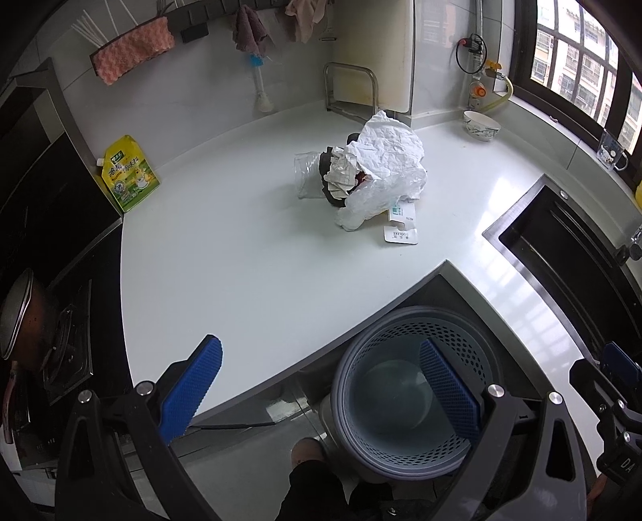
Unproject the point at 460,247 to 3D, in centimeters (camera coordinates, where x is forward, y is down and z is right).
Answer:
(33.0, -3.3, 21.2)

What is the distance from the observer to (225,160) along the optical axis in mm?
532

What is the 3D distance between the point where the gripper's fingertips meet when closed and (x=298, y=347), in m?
0.15

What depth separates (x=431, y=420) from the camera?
42.5 centimetres

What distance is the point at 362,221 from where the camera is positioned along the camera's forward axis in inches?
13.41

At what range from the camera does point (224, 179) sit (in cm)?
48.2

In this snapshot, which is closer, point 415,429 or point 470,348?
point 470,348

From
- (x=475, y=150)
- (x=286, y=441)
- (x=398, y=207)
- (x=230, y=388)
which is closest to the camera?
(x=230, y=388)

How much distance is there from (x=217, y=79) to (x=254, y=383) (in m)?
0.65

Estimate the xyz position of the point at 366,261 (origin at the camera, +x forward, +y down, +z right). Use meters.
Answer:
(0.331, -0.010, 0.062)

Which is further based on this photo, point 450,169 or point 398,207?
point 450,169

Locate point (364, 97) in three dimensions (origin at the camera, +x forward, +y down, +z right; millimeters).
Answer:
(505, -432, 109)

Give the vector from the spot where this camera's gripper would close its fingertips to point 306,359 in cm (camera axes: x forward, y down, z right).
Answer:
(14.3, 7.1, -1.7)

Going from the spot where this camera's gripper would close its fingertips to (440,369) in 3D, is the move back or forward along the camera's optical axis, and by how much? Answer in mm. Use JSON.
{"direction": "back", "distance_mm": 43}

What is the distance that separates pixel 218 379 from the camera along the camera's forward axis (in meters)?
0.26

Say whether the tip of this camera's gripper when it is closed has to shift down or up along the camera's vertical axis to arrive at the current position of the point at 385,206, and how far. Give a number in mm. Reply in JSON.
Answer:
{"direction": "up", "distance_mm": 115}

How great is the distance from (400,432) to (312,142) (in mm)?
698

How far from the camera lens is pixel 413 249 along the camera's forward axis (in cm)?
33.5

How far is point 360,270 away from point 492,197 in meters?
0.33

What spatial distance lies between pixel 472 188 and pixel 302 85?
53.0 cm

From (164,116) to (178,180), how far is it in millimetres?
178

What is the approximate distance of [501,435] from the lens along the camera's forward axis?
0.04 metres

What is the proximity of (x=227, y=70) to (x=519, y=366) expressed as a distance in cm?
84.3

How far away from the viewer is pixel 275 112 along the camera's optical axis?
0.59 meters

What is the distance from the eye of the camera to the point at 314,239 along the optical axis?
359mm

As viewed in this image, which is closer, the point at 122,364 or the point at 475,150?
the point at 122,364

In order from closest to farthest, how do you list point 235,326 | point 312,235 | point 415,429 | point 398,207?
1. point 235,326
2. point 398,207
3. point 312,235
4. point 415,429
